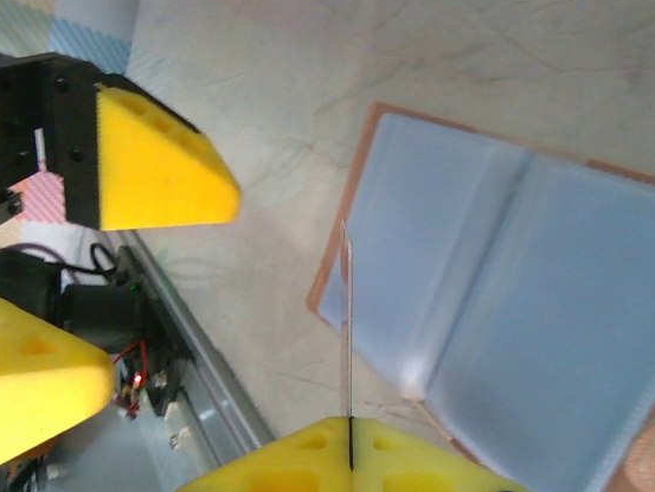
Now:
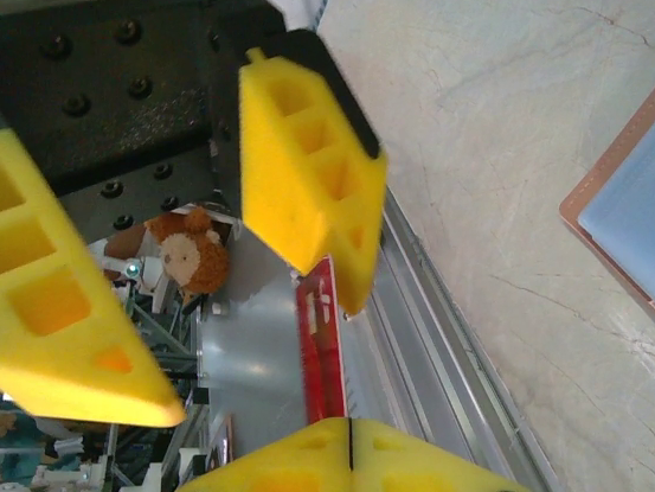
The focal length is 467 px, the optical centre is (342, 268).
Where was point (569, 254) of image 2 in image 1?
[324, 341]
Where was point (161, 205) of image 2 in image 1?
moved
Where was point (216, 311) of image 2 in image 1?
[52, 474]
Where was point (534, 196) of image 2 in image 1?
[292, 295]
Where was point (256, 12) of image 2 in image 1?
moved
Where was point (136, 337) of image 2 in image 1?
moved
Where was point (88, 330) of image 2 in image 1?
moved
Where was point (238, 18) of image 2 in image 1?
moved
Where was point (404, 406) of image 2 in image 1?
out of view
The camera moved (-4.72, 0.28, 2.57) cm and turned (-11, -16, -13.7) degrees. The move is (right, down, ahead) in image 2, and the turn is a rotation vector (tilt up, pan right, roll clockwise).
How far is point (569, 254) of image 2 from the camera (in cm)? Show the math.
Match in image 1: (324, 341)
Lens distortion: small
Without the rotation = (324, 341) rotated by (11, 16, 13.7) degrees = (449, 261)
Shift in x = 449 - 569 = -120 px
Pixels from centre = 449 - 342 = 107 px
Depth = (focal length · move right - pixels from centre · move ahead) / shift = (467 · (-4.72) - 107 · 2.57) / (-120) = (-2204.24 - 274.99) / (-120) = -2479.23 / (-120) = 20.7 cm
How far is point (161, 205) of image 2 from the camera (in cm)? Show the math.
Match in image 1: it moved, so can't triangulate
Estimated depth ≈ 15.5 cm
